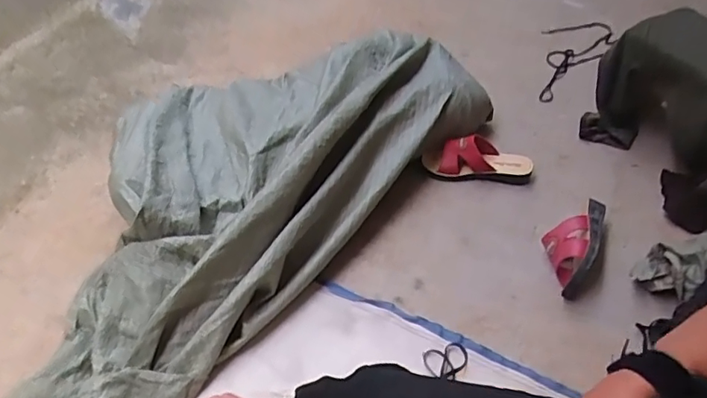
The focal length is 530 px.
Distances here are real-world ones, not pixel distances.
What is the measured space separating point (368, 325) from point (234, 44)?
109.8cm

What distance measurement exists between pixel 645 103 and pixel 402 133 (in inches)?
23.34

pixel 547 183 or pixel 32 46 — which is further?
pixel 32 46

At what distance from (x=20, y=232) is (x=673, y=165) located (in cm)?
141.5

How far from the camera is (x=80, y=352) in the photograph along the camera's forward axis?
2.982 ft

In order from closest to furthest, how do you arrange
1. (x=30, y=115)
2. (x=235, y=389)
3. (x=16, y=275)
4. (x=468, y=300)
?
(x=235, y=389) < (x=468, y=300) < (x=16, y=275) < (x=30, y=115)

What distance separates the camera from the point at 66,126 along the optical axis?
5.077 feet

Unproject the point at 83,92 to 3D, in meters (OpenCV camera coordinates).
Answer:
(-0.798, -0.317, 1.582)

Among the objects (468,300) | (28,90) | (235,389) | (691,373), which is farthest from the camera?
(28,90)

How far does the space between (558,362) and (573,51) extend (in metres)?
1.084

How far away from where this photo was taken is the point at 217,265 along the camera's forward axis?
888 millimetres

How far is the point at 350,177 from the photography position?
104.8 centimetres

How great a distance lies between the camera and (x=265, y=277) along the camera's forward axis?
907 millimetres

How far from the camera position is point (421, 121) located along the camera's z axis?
3.816ft

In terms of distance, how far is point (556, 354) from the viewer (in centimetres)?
88.4

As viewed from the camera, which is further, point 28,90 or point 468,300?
point 28,90

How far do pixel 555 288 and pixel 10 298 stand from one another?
1.018m

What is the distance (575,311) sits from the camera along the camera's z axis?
0.943m

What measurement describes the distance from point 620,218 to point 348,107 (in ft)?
1.932

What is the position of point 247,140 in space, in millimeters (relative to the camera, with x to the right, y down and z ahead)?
(-211, -116, 1062)

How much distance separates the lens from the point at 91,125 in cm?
151.8

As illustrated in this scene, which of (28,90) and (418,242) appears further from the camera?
(28,90)

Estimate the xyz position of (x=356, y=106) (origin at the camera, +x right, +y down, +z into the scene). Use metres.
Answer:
(0.007, -0.182, 1.058)
